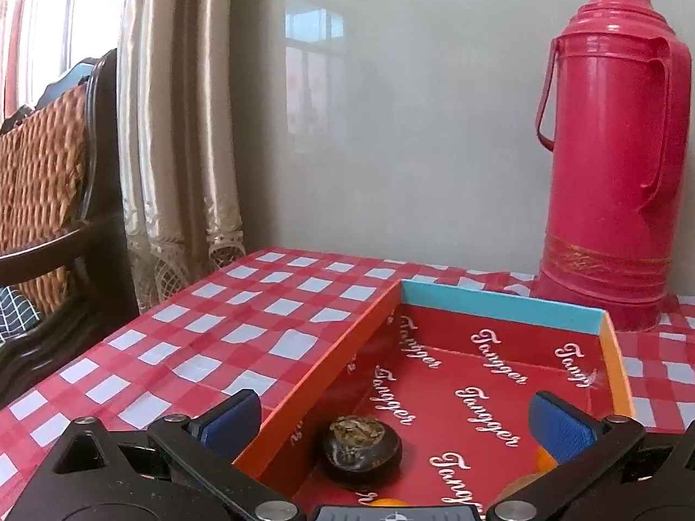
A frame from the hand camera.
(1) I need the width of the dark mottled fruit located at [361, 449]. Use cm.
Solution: 4.3 cm
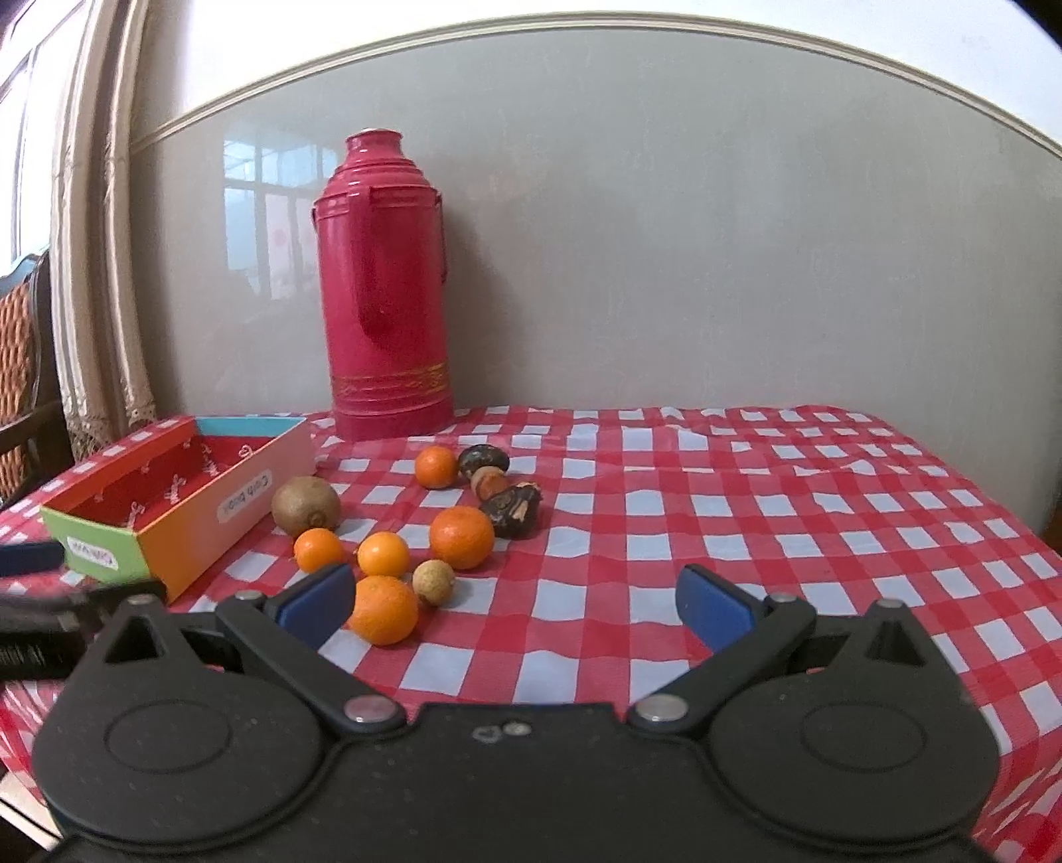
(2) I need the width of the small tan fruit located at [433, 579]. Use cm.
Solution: 2.4 cm
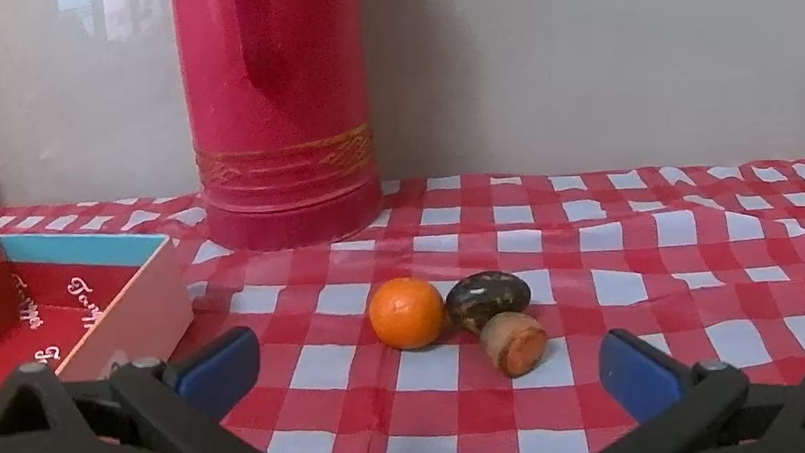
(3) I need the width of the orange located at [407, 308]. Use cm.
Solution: 4.0 cm
